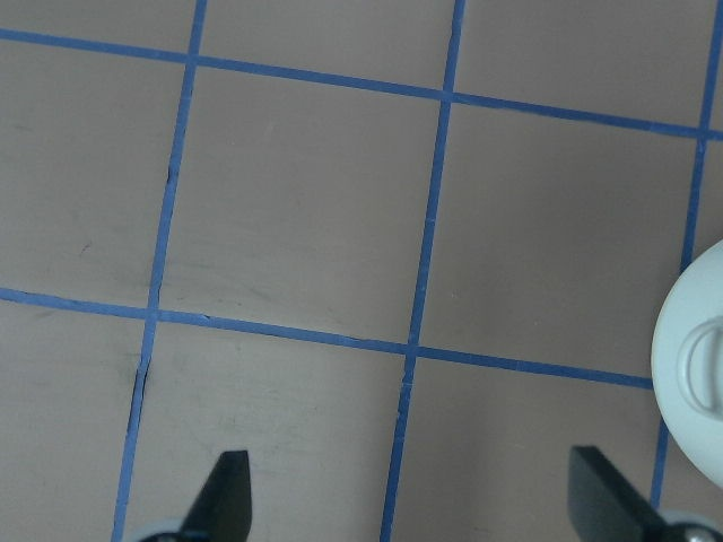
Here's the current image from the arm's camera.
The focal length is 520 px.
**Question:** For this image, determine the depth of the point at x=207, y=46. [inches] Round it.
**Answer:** The point at x=207, y=46 sits about 19 inches away.

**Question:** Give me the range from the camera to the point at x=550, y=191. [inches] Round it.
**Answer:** It's about 19 inches away.

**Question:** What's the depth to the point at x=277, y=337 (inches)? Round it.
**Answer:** That's 19 inches.

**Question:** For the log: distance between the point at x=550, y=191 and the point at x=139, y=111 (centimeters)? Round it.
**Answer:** Around 39 centimeters, point to point.

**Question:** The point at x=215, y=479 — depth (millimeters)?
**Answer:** 128 millimeters, roughly.

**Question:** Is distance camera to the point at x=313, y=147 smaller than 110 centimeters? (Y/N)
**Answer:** Y

